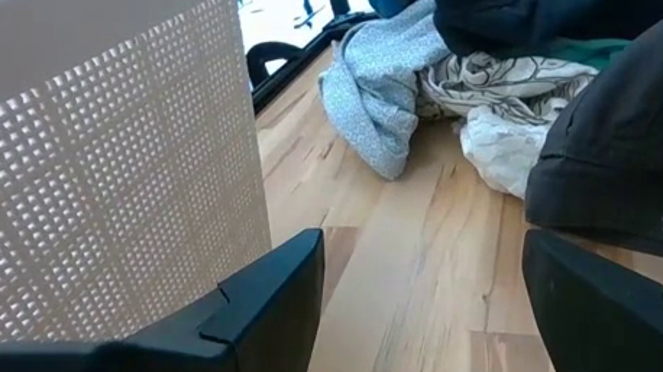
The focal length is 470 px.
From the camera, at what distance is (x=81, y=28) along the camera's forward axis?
15.3 cm

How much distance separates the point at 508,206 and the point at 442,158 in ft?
0.284

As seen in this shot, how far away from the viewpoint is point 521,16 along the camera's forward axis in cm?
30.6

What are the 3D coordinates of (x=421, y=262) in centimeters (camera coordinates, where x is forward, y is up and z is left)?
(29.0, -4.8, -5.7)

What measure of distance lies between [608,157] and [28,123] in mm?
244

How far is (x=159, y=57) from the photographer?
0.187 metres

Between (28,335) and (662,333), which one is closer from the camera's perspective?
(662,333)

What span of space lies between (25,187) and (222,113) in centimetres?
9.7

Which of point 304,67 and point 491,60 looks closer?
point 491,60

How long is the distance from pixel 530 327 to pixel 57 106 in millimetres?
219

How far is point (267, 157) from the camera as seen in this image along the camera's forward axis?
478 millimetres

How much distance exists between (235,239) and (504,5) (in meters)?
0.238

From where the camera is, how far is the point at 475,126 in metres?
0.316

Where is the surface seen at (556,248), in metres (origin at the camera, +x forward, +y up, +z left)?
(0.089, -0.012, -0.045)

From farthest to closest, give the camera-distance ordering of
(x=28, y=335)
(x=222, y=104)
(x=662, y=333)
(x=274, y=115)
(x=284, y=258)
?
(x=274, y=115) > (x=222, y=104) > (x=28, y=335) > (x=284, y=258) > (x=662, y=333)

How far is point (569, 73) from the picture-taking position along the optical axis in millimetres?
290

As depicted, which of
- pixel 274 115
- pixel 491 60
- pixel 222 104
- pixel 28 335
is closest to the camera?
pixel 28 335

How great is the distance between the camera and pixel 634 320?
0.208 ft

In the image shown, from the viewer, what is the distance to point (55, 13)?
0.144 m

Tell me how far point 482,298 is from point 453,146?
0.530ft

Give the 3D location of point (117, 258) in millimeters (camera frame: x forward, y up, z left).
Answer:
(190, -27, 81)

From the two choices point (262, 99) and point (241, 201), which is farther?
point (262, 99)

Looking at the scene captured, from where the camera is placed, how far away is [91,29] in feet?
0.513
